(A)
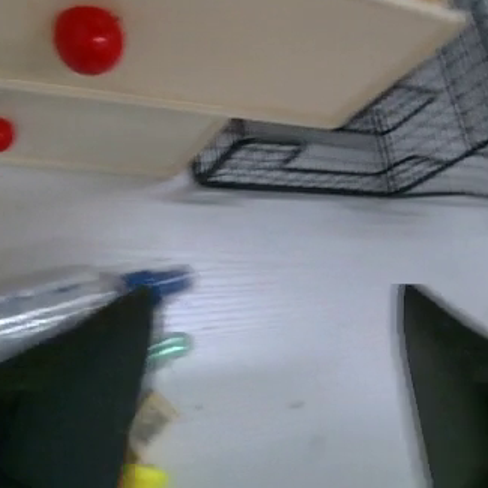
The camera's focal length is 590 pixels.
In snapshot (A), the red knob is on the left.
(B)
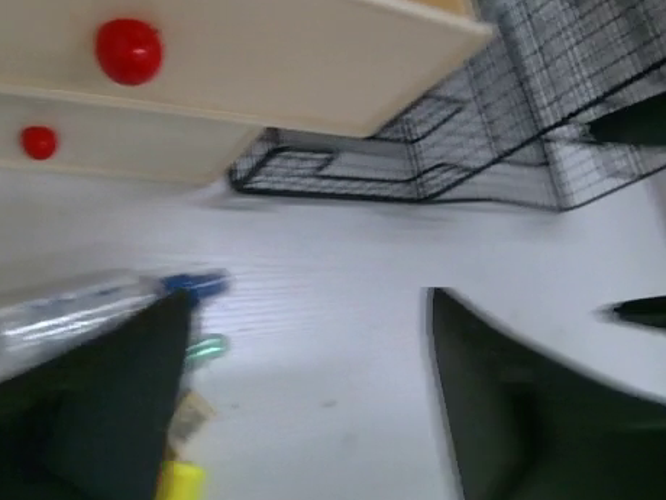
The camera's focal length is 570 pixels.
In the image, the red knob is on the left.
